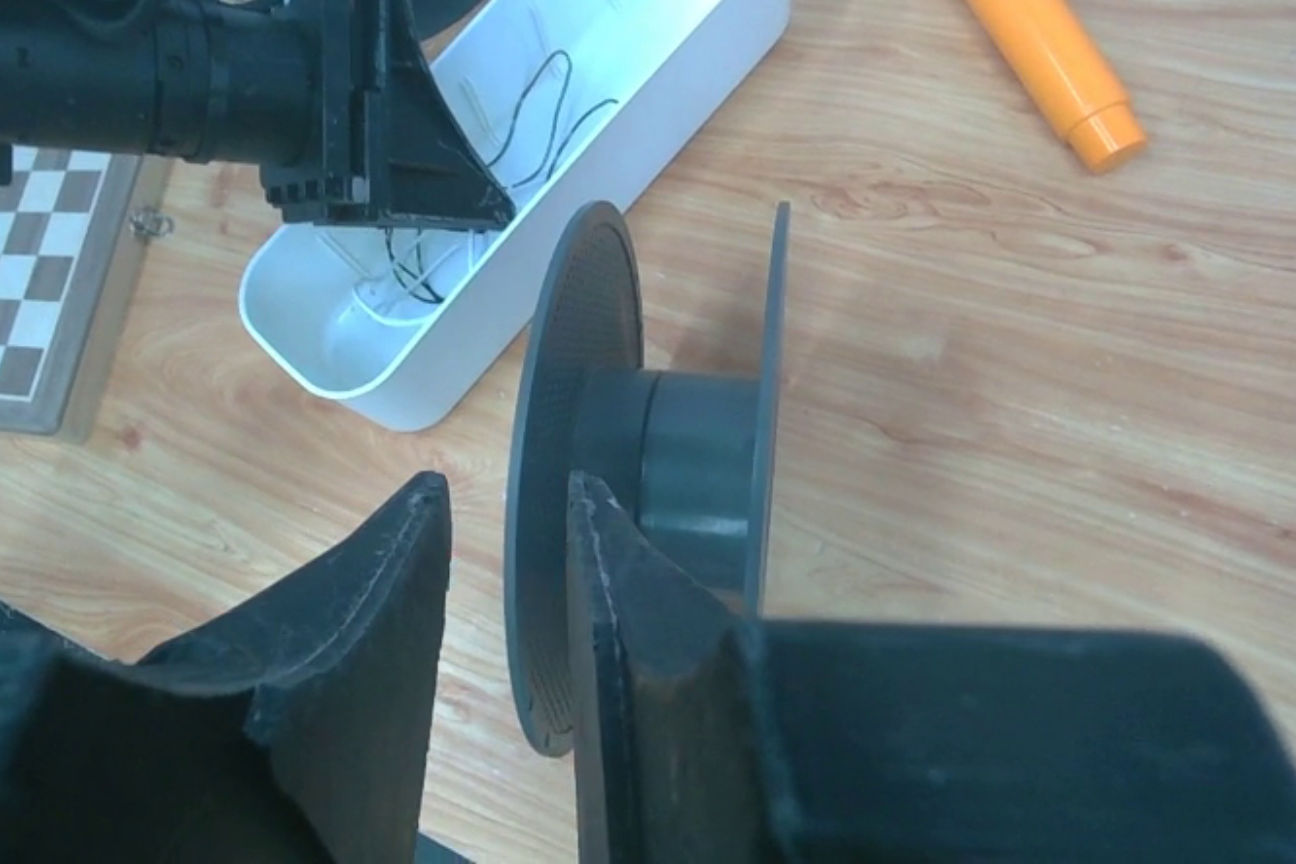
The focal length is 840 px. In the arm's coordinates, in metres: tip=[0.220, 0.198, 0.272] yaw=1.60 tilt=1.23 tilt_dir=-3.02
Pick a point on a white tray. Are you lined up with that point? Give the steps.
White tray: at (662, 2)
Where the gripper would land if it went straight down: (664, 613)
Error right in the picture ≈ 0.019 m
Error up in the picture ≈ 0.346 m
Picture right, in the arm's axes = (cos(yaw), sin(yaw)) = (cos(1.60), sin(1.60)) = (-0.029, 1.000)
Picture up, in the arm's axes = (-sin(yaw), cos(yaw)) = (-1.000, -0.029)
Move = error right × picture right + error up × picture up = 0.019 × (-0.029, 1.000) + 0.346 × (-1.000, -0.029) = (-0.347, 0.009) m
Target = tip + move = (0.220, 0.198) + (-0.347, 0.009) = (-0.127, 0.207) m
Distance to move = √((-0.347)² + 0.009²) = 0.347 m
Lined up (within 0.02 m)? 0.347 ≥ 0.02, so no
